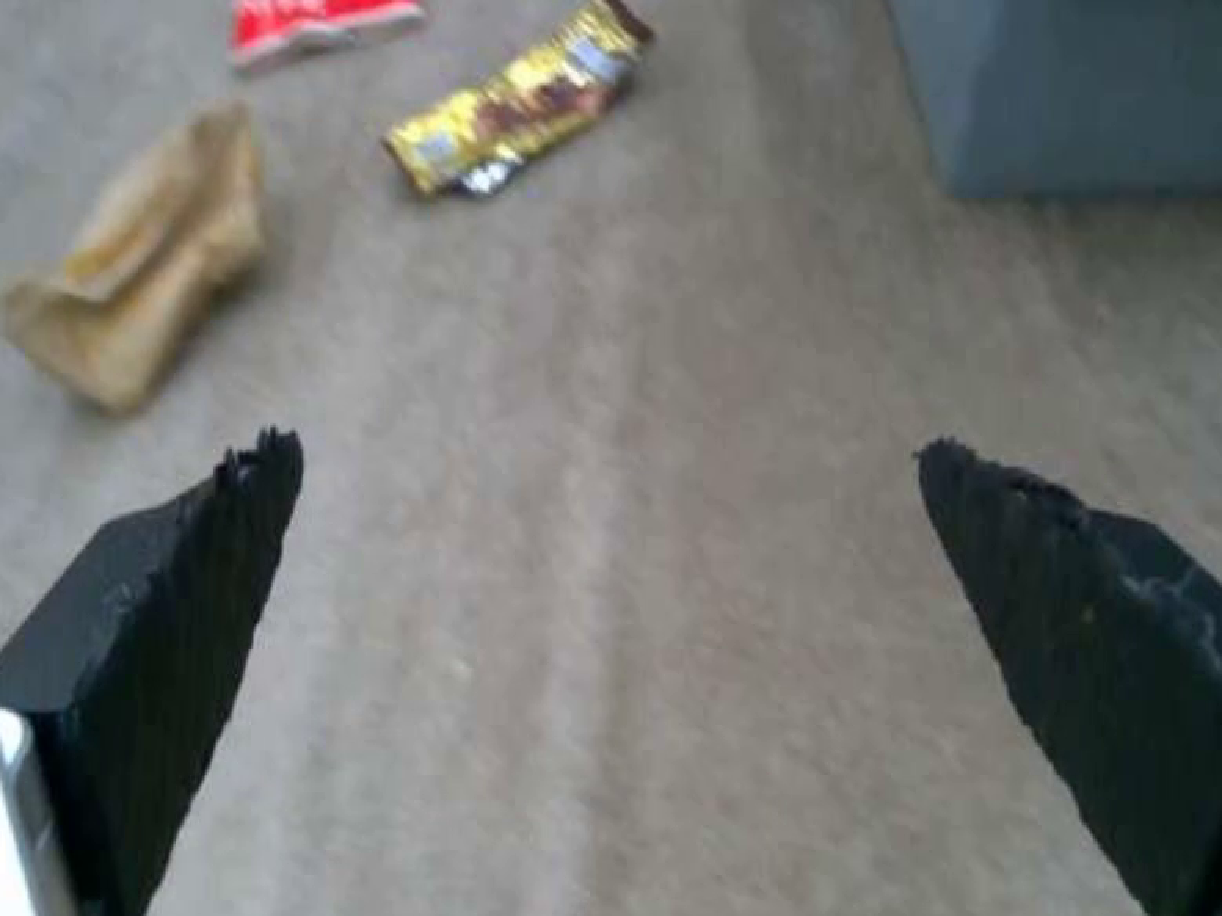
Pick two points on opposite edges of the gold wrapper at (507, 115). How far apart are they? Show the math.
Physical span: about 20.0 cm
Edge pixels: (411, 181), (644, 24)
Span in the image = sqrt((644 - 411)^2 + (181 - 24)^2) = 281 px
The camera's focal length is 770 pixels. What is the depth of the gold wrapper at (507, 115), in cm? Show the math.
Distance from the camera = focal length * physical span / span in the image = 770 * 20.0 / 281 = 54.8 cm
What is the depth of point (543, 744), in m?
0.347
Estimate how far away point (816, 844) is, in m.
0.313
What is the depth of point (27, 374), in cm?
50.7
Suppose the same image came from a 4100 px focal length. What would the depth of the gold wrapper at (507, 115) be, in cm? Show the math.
Distance from the camera = focal length * physical span / span in the image = 4100 * 20.0 / 281 = 291.8 cm
